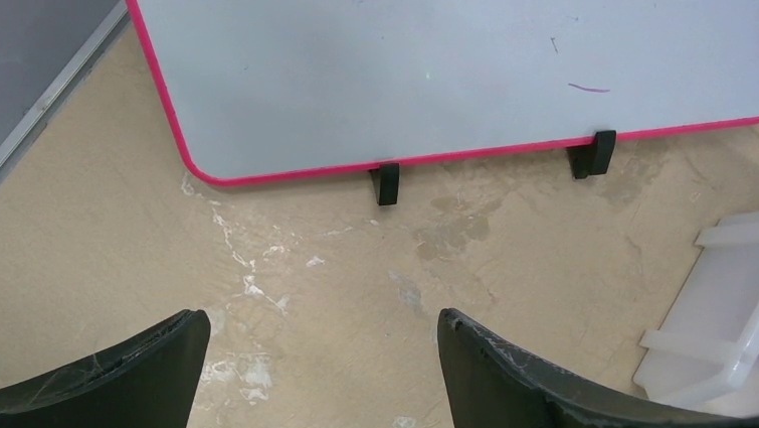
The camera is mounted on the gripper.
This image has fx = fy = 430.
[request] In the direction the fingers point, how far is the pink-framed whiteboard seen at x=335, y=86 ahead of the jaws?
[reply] About 163 mm.
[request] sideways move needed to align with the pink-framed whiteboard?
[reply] Right: 3 mm.
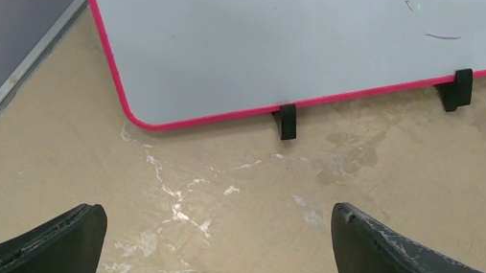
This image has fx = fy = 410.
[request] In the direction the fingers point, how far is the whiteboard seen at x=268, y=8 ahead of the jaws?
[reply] About 200 mm.
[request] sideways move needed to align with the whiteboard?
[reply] Right: 31 mm.
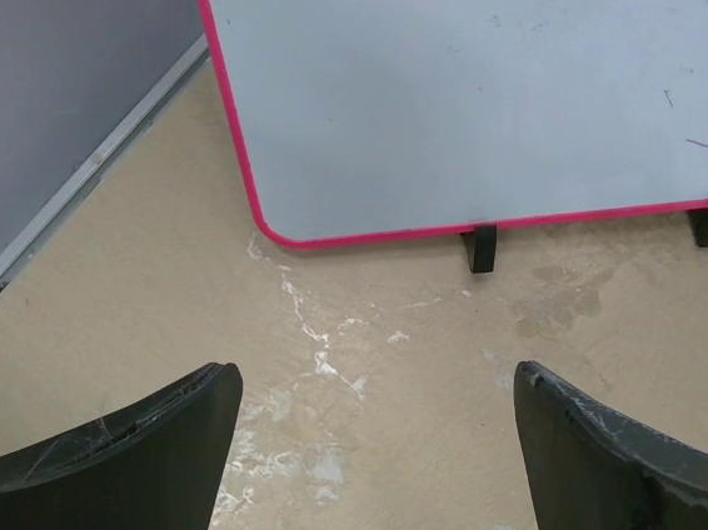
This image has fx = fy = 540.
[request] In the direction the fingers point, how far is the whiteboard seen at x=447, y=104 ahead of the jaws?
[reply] About 179 mm.
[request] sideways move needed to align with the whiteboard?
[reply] Right: 32 mm.
